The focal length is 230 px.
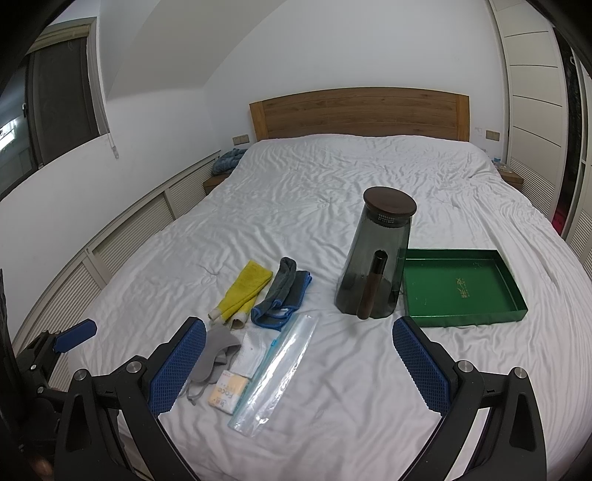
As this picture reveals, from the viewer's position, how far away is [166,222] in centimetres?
141.9

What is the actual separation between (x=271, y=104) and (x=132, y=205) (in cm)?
126.2

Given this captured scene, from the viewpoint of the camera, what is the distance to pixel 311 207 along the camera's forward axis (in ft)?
2.559

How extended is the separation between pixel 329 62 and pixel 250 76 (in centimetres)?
64.1

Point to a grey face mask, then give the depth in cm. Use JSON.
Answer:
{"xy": [215, 355], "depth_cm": 36.0}

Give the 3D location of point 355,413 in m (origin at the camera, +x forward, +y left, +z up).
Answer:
(0.263, -0.079, -0.229)

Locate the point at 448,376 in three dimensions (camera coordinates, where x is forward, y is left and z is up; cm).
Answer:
(6.0, -5.2, -4.4)

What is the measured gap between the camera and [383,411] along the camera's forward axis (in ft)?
0.841

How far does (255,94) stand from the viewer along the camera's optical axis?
1.520 metres

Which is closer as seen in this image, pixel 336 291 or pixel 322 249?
pixel 336 291

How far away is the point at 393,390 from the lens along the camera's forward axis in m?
0.278

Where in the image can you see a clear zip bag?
[276,374]

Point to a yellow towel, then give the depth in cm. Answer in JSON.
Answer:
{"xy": [246, 289], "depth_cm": 49.3}

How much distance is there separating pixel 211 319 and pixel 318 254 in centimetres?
29.8

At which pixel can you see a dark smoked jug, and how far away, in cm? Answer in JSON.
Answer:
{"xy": [374, 266], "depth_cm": 30.9}

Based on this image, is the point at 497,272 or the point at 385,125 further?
the point at 385,125

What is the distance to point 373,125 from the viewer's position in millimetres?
1429

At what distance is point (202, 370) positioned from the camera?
0.337 m

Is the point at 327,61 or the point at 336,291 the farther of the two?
the point at 327,61

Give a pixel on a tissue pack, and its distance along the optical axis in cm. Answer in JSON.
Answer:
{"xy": [228, 392], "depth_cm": 31.4}

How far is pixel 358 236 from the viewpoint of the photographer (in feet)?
1.147

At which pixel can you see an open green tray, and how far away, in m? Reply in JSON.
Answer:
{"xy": [459, 289], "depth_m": 0.408}

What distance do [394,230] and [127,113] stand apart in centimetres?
153.6
